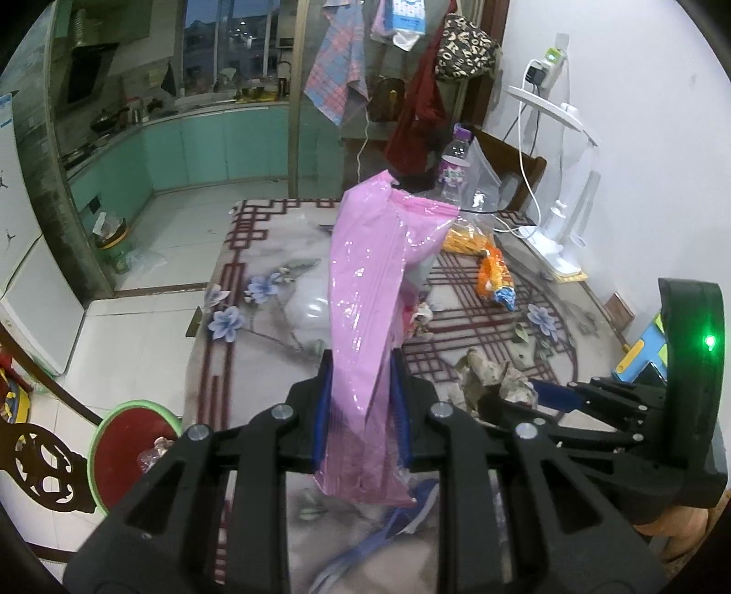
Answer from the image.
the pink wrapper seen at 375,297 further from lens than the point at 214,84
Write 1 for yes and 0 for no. 0
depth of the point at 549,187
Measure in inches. The camera is 28.2 in from the point at 549,187.
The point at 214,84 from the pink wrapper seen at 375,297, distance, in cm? Estimated: 311.9 cm.
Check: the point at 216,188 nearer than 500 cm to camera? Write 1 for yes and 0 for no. 1
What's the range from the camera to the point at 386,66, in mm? Roughly 804 mm from the viewpoint.
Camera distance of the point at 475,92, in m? 0.890 m, roughly.
